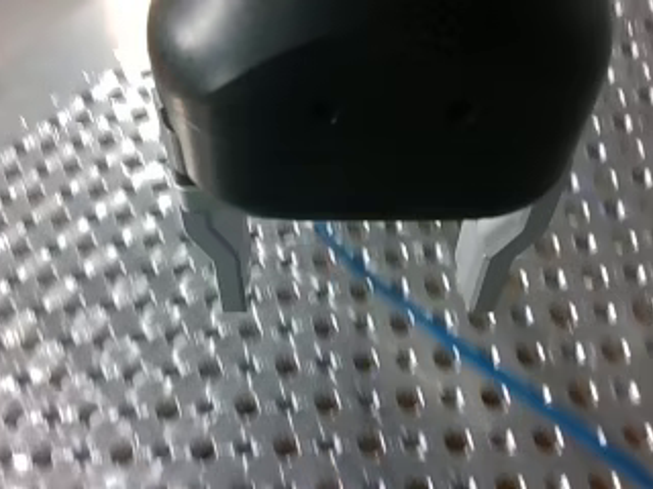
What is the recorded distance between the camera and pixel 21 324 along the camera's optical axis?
0.241 m

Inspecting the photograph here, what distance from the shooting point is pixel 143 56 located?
1.047ft

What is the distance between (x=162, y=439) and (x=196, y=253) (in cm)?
7.6

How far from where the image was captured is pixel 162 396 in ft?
0.724

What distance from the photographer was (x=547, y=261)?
0.776 feet

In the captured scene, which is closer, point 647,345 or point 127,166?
point 647,345

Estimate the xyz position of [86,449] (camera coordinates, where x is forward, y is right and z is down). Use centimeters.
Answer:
(21.2, -8.3, 7.1)

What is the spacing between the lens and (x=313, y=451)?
0.206 m

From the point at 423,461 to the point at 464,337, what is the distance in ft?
0.154

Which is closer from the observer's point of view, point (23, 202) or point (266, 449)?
point (266, 449)

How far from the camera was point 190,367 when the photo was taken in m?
0.226

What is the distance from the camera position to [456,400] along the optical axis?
212mm

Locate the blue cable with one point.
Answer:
(443,331)

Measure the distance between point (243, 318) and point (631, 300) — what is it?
5.57 inches

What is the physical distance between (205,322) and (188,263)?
28 millimetres

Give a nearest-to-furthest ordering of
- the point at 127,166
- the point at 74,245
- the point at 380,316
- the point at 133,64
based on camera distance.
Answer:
the point at 380,316, the point at 74,245, the point at 127,166, the point at 133,64

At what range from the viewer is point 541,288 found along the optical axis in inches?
9.09

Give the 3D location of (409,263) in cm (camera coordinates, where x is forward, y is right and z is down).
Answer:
(24.1, 3.2, 0.8)

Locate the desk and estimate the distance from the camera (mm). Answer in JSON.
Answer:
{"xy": [27, 406], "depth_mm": 222}
